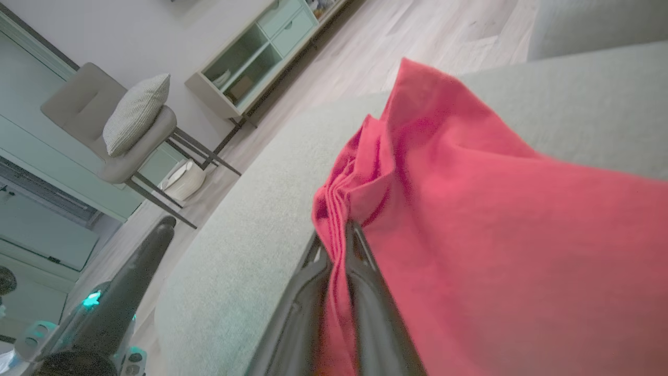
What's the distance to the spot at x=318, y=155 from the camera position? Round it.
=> 0.3 m.
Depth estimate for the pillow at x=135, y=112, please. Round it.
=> The camera is 1.1 m from the pillow at x=135, y=112.
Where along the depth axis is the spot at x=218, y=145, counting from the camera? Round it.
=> The depth is 2.1 m.
